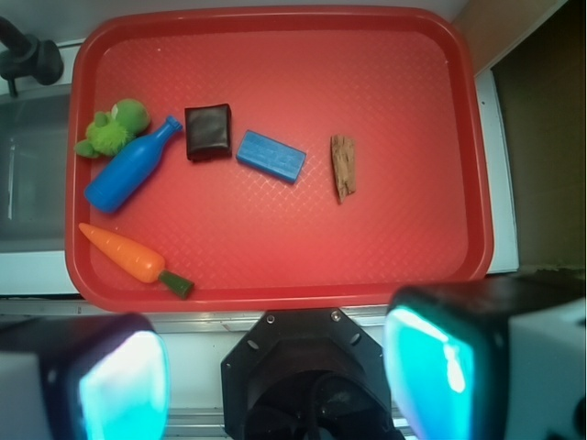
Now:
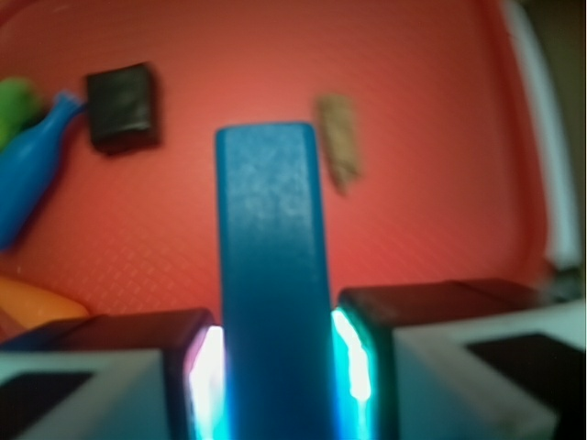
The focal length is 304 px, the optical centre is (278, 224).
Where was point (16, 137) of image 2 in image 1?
[132, 141]
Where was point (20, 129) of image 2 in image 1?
[134, 135]
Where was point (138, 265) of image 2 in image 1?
[203, 234]
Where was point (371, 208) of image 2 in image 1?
[363, 214]
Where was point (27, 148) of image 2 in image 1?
[142, 148]
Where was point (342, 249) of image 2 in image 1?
[341, 239]
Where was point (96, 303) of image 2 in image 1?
[170, 258]
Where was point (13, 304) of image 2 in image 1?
[114, 250]
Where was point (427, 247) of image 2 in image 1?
[399, 244]
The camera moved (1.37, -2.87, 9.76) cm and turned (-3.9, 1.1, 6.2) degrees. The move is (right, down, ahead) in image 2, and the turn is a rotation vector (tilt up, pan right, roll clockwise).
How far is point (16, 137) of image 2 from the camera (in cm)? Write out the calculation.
Match in image 1: (132, 141)
Lens distortion: too large to triangulate
Estimated depth ≈ 17.6 cm
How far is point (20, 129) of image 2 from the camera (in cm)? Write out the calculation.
Match in image 1: (134, 135)
Lens distortion: too large to triangulate
Estimated depth ≈ 17.8 cm
